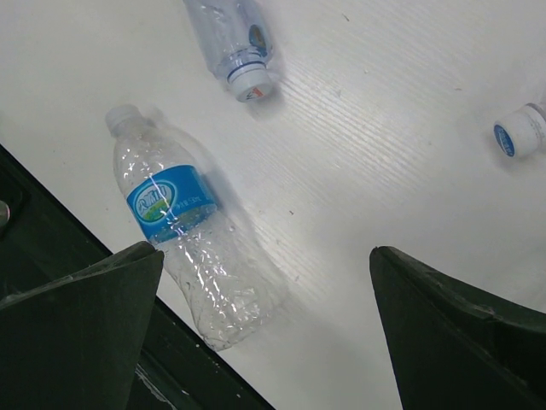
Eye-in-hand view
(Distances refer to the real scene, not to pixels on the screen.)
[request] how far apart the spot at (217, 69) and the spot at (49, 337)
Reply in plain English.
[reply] It comes to 25.6 centimeters.
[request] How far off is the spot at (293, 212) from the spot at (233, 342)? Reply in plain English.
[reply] Roughly 11.6 centimeters.
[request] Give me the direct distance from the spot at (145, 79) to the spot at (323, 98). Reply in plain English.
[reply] 17.4 centimeters
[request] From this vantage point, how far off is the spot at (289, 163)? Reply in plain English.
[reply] Looks like 31.9 centimeters.
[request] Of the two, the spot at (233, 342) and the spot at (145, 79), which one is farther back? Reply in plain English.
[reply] The farther one is the spot at (145, 79).
